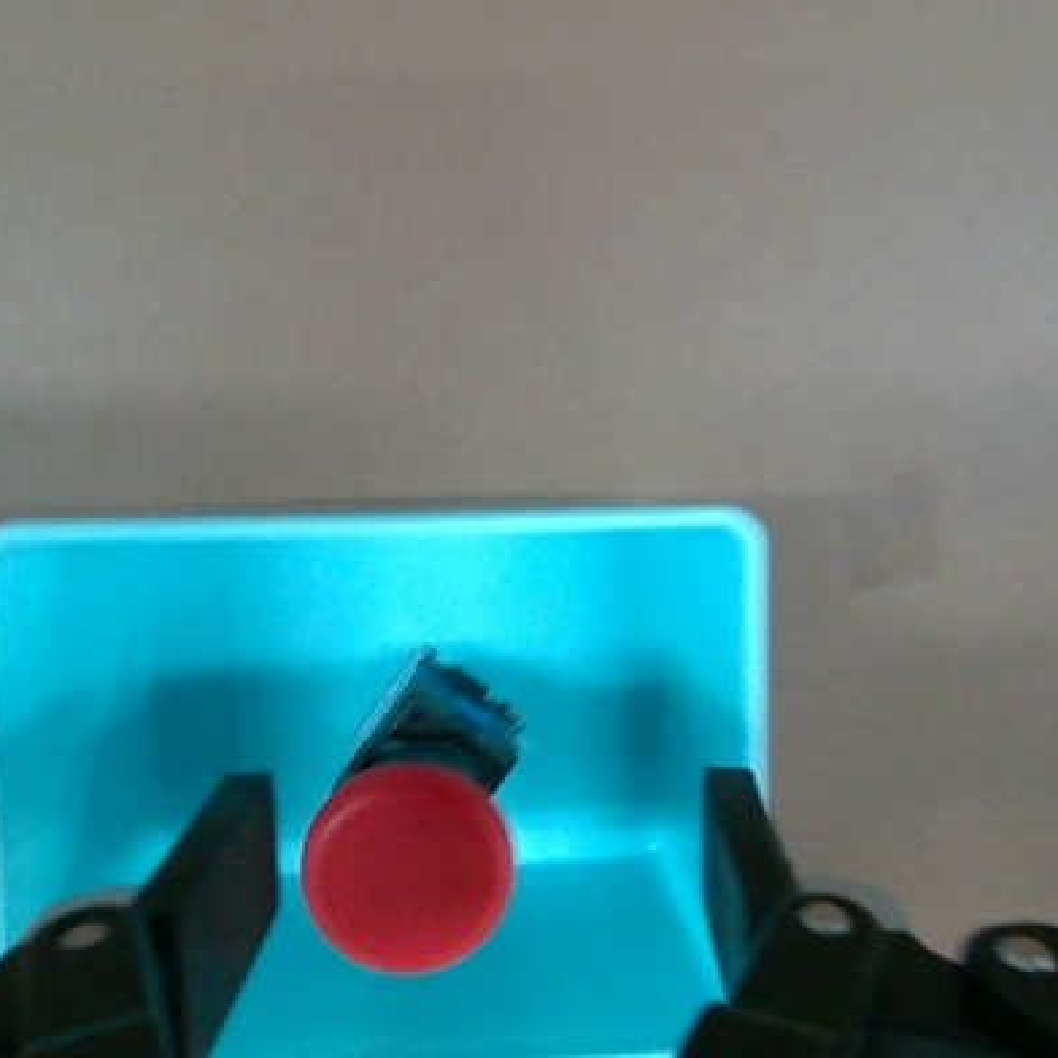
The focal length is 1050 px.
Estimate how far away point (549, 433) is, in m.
0.262
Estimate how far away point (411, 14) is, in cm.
25.3
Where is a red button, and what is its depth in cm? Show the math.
Pixel: (406, 856)
Endpoints: (303, 869), (514, 869)
Size in pixels = 514 − 303 = 211 px
True size ≈ 3.6 cm
Distance from the camera = focal length × true size / size in pixels = 1050 × 3.6 / 211 = 17.9 cm
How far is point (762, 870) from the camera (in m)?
0.125
